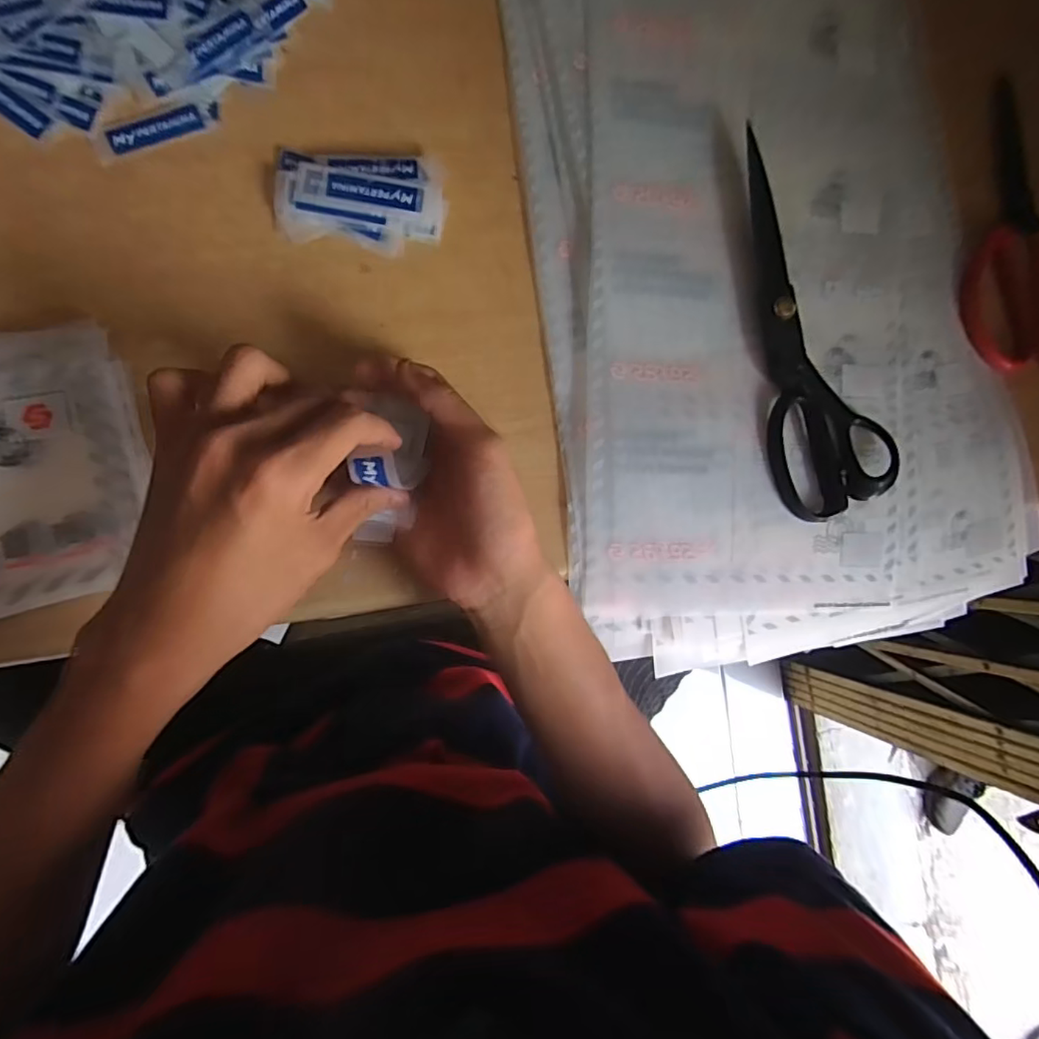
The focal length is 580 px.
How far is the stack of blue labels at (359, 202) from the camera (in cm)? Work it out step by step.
Edges: (272, 198), (445, 207)
Real size across the line of sight: about 9.9 cm
Size in pixels = sqrt((445 - 272)^2 + (207 - 198)^2) = 173 px
Depth = focal length * real size / size in pixels = 580 * 9.9 / 173 = 33.2 cm
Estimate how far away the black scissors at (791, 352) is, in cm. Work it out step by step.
Edges: (746, 138), (898, 475)
Real size across the line of sight: about 23.6 cm
Size in pixels = sqrt((898 - 746)^2 + (475 - 138)^2) = 370 px
Depth = focal length * real size / size in pixels = 580 * 23.6 / 370 = 37.0 cm
